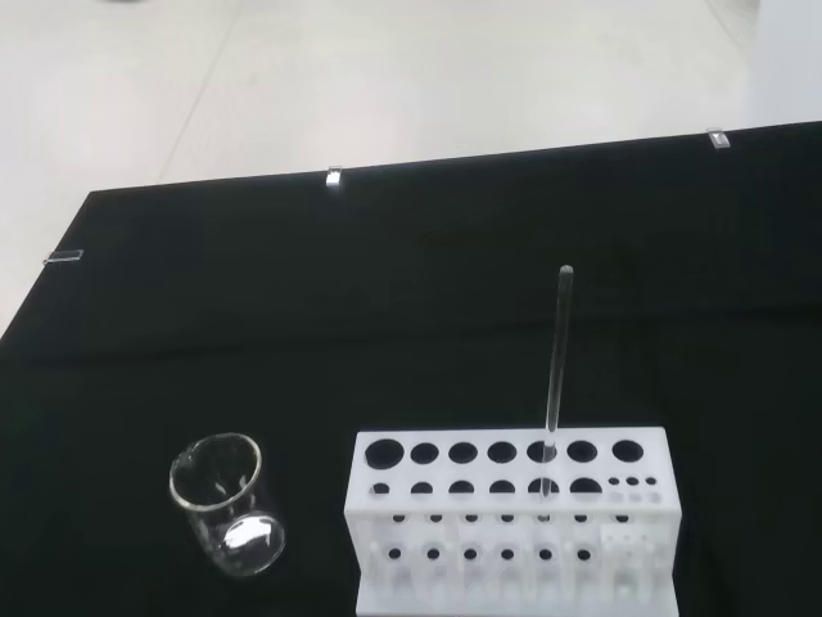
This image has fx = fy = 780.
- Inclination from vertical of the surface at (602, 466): 89°
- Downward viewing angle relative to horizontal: 41°
